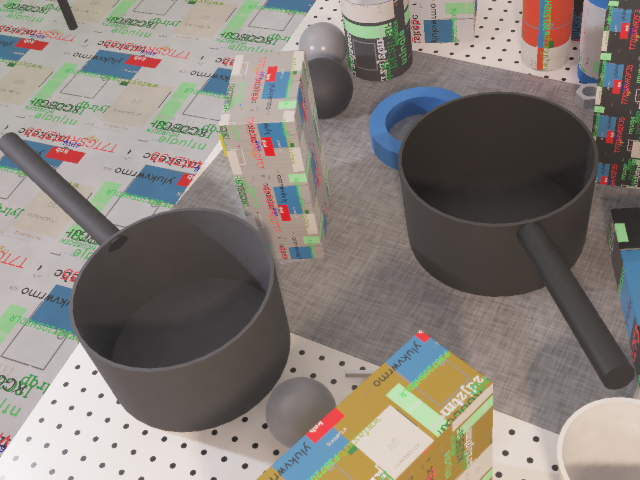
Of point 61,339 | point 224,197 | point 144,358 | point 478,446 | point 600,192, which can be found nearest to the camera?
point 478,446

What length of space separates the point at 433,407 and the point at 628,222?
0.327 meters

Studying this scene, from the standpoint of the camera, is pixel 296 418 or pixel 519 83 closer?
pixel 296 418

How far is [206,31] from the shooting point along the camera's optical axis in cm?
252.4

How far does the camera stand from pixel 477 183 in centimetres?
86.2

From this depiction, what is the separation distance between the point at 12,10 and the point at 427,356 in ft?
8.429

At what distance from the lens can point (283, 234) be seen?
80.9cm

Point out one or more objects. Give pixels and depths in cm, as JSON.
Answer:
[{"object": "box", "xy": [278, 151], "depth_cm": 73.0}, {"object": "pot", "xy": [508, 182], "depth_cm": 85.7}]

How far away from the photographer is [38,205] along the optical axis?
2123mm

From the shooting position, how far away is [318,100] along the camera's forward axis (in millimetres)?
922

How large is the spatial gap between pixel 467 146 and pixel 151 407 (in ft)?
1.283

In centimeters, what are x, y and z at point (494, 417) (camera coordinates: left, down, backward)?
(-13.9, 14.1, -69.4)

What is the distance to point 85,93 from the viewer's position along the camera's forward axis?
2405 millimetres

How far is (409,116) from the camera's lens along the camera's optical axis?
949 millimetres

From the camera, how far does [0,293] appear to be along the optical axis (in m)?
1.945

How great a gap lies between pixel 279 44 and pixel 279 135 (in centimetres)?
177.5

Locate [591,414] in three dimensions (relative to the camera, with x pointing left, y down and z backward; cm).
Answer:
(-17.6, 11.3, -56.6)
